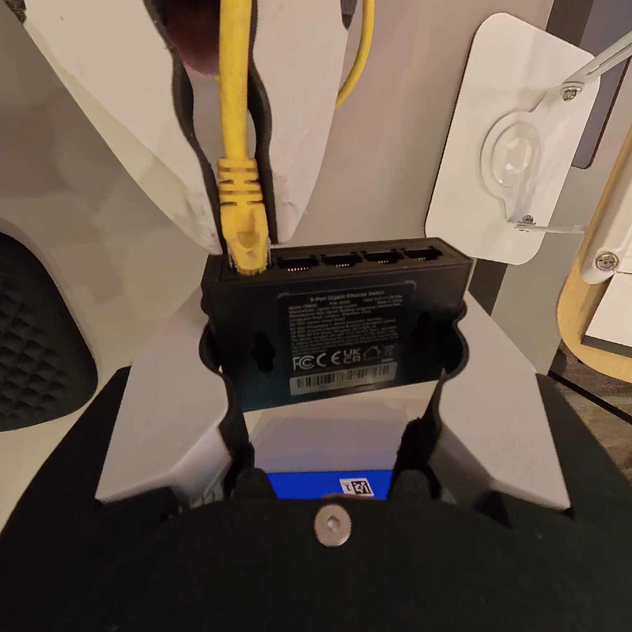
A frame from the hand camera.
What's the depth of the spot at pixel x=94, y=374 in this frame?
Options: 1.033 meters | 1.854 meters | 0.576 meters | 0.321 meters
0.321 meters
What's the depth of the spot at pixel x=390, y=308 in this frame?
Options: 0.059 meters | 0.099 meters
0.099 meters
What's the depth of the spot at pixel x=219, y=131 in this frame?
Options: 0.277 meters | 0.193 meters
0.277 meters
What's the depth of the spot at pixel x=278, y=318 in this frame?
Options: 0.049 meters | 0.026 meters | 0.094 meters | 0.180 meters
0.094 meters
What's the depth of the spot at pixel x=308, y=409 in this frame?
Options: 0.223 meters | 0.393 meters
0.393 meters
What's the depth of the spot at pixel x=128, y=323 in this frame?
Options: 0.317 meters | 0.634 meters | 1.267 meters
0.317 meters
